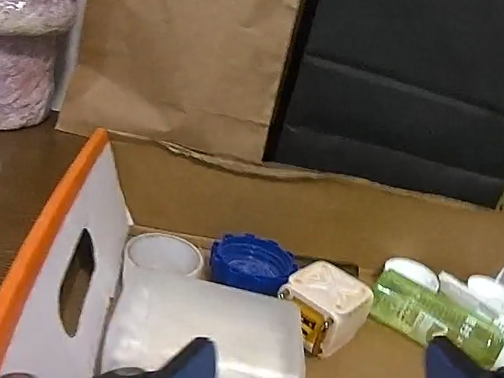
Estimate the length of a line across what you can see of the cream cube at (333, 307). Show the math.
Actual size ≈ 5.0 cm
Edge pixels: (310, 263), (350, 341)
Size in pixels = √((350 - 310)² + (341 - 263)²) = 88 px
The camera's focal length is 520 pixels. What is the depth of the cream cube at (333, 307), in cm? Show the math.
Depth = focal length × actual size / size in pixels = 520 × 5.0 / 88 = 29.5 cm
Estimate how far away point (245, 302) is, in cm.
23.6
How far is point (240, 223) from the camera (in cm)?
33.7
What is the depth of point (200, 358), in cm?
12.4
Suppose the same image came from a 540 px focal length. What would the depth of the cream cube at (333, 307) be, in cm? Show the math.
Depth = focal length × actual size / size in pixels = 540 × 5.0 / 88 = 30.7 cm
